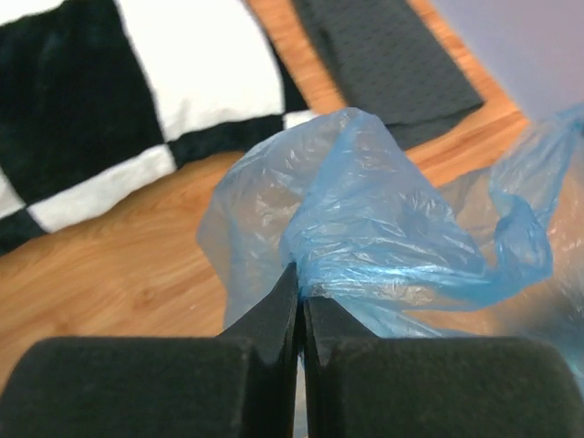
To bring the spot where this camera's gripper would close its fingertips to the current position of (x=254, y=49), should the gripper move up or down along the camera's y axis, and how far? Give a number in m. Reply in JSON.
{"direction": "up", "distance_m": 0.211}

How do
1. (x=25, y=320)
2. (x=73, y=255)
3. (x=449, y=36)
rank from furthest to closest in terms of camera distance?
1. (x=449, y=36)
2. (x=73, y=255)
3. (x=25, y=320)

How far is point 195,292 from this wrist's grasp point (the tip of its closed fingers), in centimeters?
36.4

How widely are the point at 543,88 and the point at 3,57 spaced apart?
2.603 feet

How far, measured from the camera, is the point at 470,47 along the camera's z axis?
750mm

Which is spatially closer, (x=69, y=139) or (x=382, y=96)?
(x=69, y=139)

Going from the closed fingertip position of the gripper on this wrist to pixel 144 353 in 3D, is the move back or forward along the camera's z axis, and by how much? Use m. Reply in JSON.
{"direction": "back", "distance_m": 0.115}

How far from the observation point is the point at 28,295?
0.45 metres

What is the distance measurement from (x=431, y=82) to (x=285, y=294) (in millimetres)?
630

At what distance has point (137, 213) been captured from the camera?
50.9cm

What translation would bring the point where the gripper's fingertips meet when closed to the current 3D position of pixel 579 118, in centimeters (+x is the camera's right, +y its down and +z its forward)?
(19.1, -8.8, 11.0)

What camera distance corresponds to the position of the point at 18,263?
1.518 ft

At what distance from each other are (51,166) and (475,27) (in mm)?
775

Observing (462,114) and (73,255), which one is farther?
(462,114)

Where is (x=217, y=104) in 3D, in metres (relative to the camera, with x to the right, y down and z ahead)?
(-0.082, -0.126, 0.437)

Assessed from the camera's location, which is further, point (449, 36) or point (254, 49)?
point (449, 36)

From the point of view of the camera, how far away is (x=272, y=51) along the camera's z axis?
464 mm

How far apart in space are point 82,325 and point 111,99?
25.4 cm

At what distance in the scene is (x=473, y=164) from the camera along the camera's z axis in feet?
2.08

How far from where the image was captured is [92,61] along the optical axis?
36.8 centimetres

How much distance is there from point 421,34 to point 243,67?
1.294 ft

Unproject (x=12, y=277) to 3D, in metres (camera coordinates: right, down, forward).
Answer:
(-0.321, 0.068, 0.456)

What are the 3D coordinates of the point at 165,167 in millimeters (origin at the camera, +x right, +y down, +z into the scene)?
(-143, -58, 452)

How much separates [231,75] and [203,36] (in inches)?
1.86

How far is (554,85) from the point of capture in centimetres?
68.1

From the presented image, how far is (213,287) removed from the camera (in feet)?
1.61

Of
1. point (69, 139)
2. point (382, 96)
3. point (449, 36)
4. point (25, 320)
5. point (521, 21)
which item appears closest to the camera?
point (69, 139)
